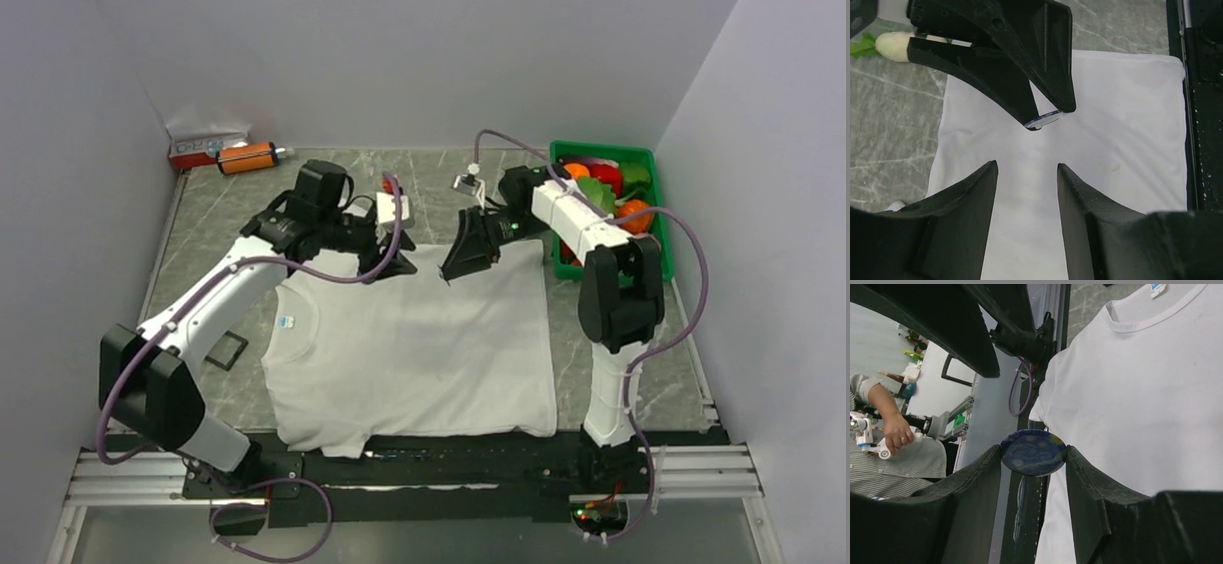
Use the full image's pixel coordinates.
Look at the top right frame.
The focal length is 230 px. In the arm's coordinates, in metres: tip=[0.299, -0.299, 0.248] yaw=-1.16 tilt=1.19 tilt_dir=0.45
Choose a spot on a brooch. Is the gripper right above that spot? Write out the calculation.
Brooch: pixel (1045, 119)
Going straight down, the gripper lands at: (1045, 196)
Gap right in the image ≈ 0.011 m
Gap up in the image ≈ 0.044 m
Image right, in the arm's axes = (cos(yaw), sin(yaw)) = (cos(-1.16), sin(-1.16)) = (0.399, -0.917)
Image up, in the arm's axes = (-sin(yaw), cos(yaw)) = (0.917, 0.399)
Move = gap right · image right + gap up · image up = 0.011 · (0.399, -0.917) + 0.044 · (0.917, 0.399) = (0.045, 0.007) m
Goal = tip + move = (0.299, -0.299) + (0.045, 0.007) = (0.344, -0.292) m
Distance to move = √(0.045² + 0.007²) = 0.046 m
Lined up (within 0.02 m)? 0.046 ≥ 0.02, so no
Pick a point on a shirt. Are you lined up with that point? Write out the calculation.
Shirt: pixel (1112, 146)
Going straight down, the gripper lands at: (1045, 196)
Gap right in the image ≈ 0.111 m
Gap up in the image ≈ 0.082 m
Image right, in the arm's axes = (cos(yaw), sin(yaw)) = (cos(-1.16), sin(-1.16)) = (0.399, -0.917)
Image up, in the arm's axes = (-sin(yaw), cos(yaw)) = (0.917, 0.399)
Move = gap right · image right + gap up · image up = 0.111 · (0.399, -0.917) + 0.082 · (0.917, 0.399) = (0.119, -0.069) m
Goal = tip + move = (0.299, -0.299) + (0.119, -0.069) = (0.418, -0.368) m
Distance to move = √(0.119² + (-0.069)²) = 0.138 m
Lined up (within 0.02 m)? 0.138 ≥ 0.02, so no
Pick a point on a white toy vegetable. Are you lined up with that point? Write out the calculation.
White toy vegetable: pixel (893, 46)
Going straight down, the gripper lands at: (1045, 196)
Gap right in the image ≈ -0.274 m
Gap up in the image ≈ 0.260 m
Image right, in the arm's axes = (cos(yaw), sin(yaw)) = (cos(-1.16), sin(-1.16)) = (0.399, -0.917)
Image up, in the arm's axes = (-sin(yaw), cos(yaw)) = (0.917, 0.399)
Move = gap right · image right + gap up · image up = -0.274 · (0.399, -0.917) + 0.260 · (0.917, 0.399) = (0.129, 0.355) m
Goal = tip + move = (0.299, -0.299) + (0.129, 0.355) = (0.428, 0.056) m
Distance to move = √(0.129² + 0.355²) = 0.378 m
Lined up (within 0.02 m)? 0.378 ≥ 0.02, so no
